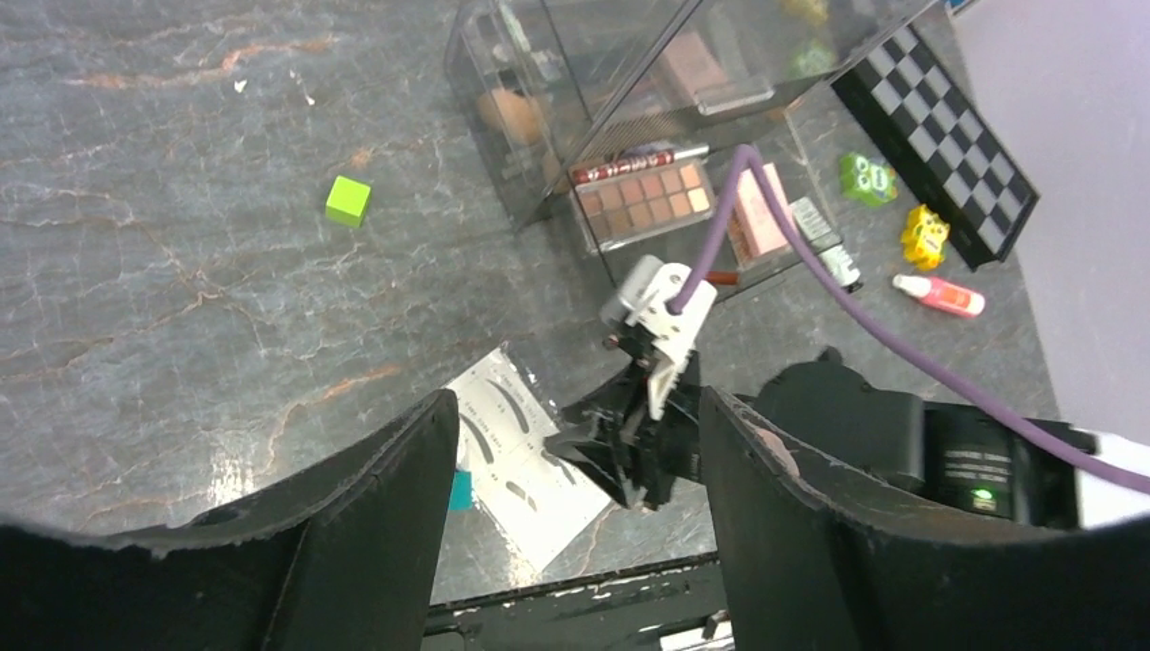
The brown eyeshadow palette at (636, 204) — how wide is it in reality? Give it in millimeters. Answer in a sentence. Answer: Width-wise, the brown eyeshadow palette at (636, 204) comes in at 51 mm.
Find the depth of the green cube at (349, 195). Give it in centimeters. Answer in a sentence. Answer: The z-distance from the camera to the green cube at (349, 195) is 42 cm.
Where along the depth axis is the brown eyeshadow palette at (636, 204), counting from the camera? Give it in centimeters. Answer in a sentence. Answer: The distance between the lens and the brown eyeshadow palette at (636, 204) is 47 cm.
